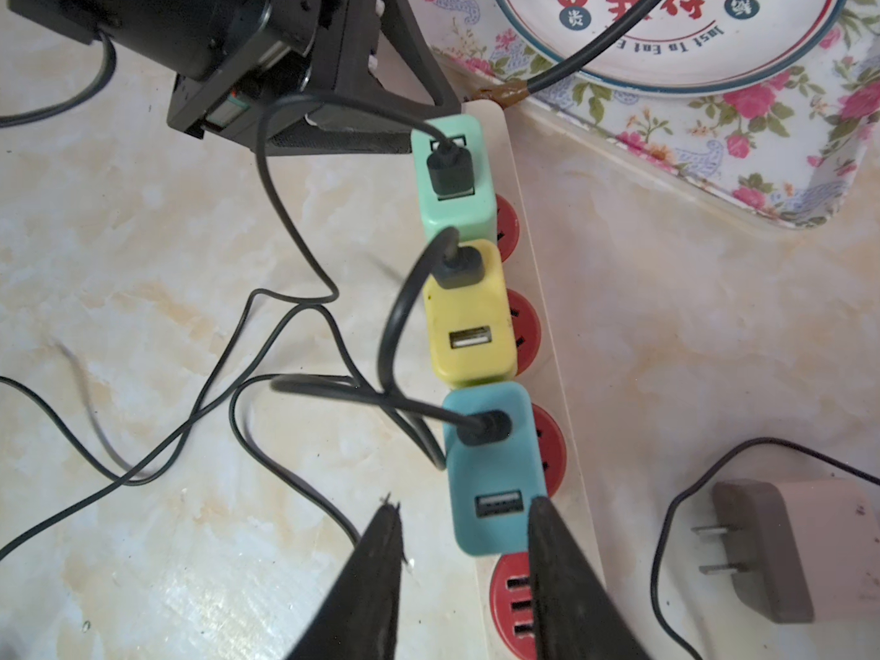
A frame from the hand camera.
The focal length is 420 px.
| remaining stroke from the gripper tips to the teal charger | 0.7 in |
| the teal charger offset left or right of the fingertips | right: 0.2 in |
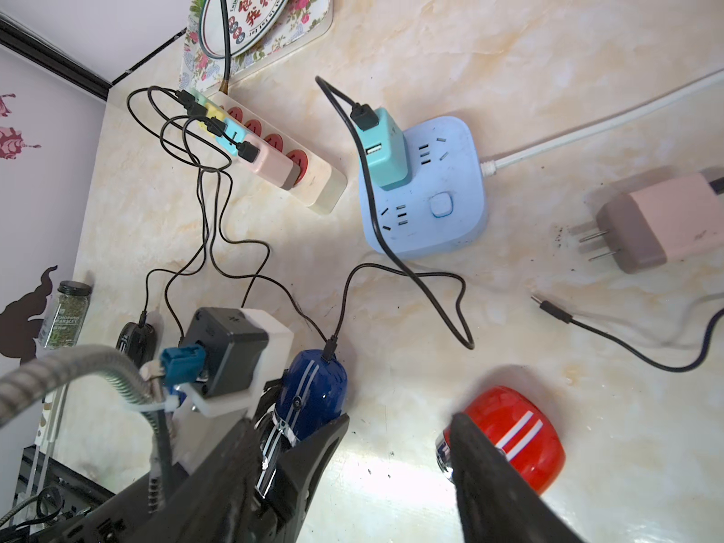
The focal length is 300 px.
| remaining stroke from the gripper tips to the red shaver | 2.3 in |
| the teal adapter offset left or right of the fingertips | right: 0.8 in |
